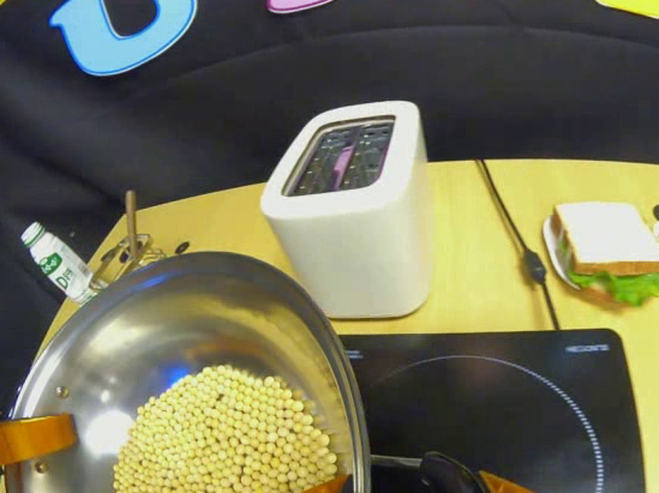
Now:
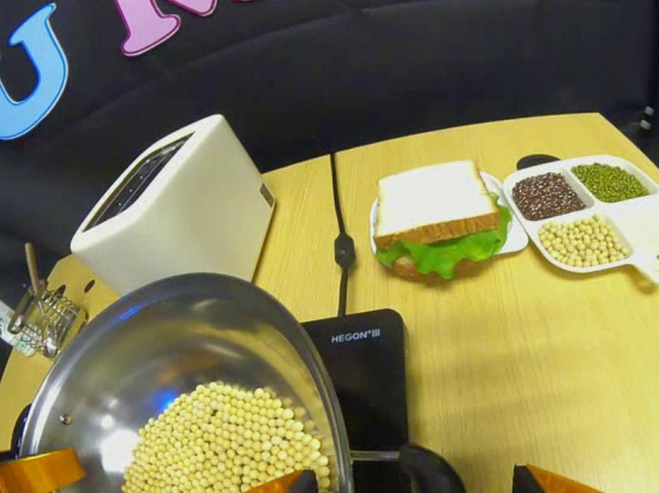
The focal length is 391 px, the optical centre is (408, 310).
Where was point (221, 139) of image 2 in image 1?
[420, 129]
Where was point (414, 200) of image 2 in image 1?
[599, 234]
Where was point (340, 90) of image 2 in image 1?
[482, 98]
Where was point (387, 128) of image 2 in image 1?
[513, 143]
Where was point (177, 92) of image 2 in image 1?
[315, 63]
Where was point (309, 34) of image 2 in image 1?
[468, 37]
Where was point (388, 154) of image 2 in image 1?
[535, 174]
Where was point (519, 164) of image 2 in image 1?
[655, 212]
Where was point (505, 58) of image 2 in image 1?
[630, 100]
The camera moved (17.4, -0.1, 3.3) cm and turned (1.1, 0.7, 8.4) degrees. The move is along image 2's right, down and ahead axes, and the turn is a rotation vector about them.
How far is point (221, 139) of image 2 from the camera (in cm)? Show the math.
Same point in image 1: (420, 129)
Lens distortion: too large to triangulate
Depth: about 34.2 cm
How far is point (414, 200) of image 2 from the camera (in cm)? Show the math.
Same point in image 1: (599, 234)
Lens distortion: too large to triangulate
Depth: about 32.6 cm
